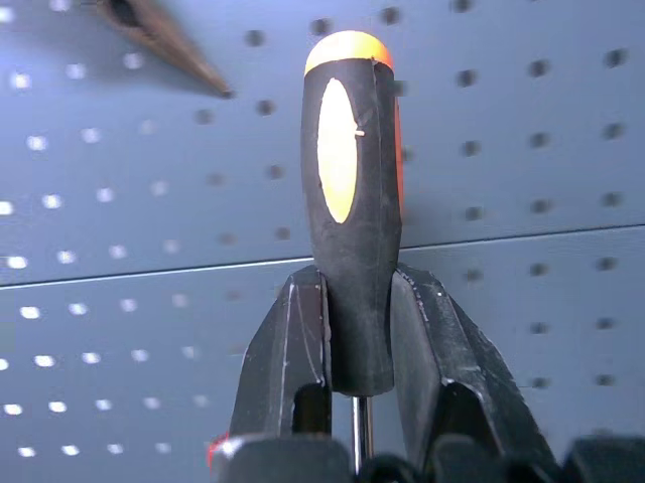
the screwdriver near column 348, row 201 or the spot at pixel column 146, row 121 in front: screwdriver near column 348, row 201
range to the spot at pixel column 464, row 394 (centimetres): 6
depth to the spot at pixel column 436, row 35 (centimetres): 15
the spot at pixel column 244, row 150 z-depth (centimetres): 16
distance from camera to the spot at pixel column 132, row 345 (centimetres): 18
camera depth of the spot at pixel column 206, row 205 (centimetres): 17
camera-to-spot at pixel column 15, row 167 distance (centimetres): 17
